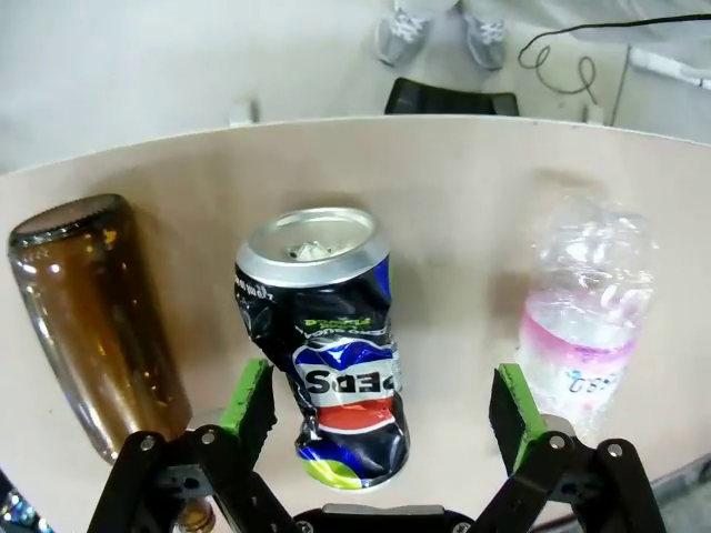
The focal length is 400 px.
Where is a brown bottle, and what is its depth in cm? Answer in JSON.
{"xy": [94, 322], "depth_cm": 12.2}
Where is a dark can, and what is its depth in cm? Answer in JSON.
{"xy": [328, 334], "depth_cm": 13.0}
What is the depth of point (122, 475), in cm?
7.8
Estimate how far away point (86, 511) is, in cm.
24.9
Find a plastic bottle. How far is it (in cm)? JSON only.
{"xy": [583, 322], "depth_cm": 13.4}
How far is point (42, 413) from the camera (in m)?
0.20
